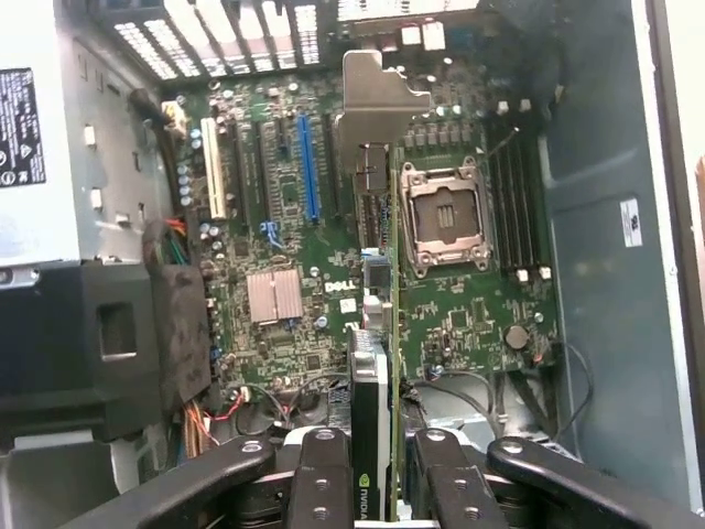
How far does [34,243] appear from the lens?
0.233 m

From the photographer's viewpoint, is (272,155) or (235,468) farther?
(272,155)

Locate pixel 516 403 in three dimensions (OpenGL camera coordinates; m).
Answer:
(0.154, -0.126, -0.404)

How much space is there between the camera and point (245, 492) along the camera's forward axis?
0.093 meters

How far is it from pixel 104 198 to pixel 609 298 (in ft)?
1.144

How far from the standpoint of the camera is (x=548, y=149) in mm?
381

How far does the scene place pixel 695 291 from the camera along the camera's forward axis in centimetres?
23.9

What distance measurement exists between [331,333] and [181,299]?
0.436 ft

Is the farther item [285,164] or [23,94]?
[285,164]

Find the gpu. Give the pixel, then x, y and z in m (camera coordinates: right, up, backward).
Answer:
(368, 431), at (0.005, -0.047, -0.125)

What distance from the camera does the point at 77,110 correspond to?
0.824 ft

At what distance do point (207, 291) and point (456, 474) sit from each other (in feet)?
1.072

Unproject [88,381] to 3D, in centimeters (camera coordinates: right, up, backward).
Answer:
(-14.3, -6.1, -23.4)

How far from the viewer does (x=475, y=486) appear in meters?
0.082

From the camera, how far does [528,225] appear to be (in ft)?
1.268

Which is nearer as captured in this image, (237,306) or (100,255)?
(100,255)

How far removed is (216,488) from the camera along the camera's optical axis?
8.6cm

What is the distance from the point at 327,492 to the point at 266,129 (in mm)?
352
